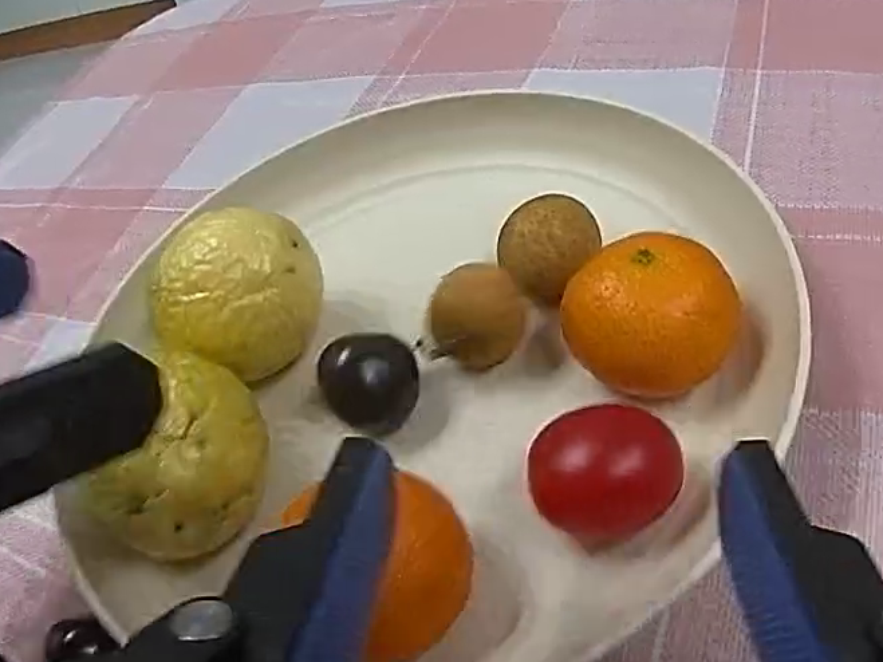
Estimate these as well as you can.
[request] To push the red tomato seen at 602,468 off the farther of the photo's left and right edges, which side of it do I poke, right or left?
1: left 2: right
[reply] 2
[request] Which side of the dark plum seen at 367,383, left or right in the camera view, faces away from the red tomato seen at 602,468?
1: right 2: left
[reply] 2
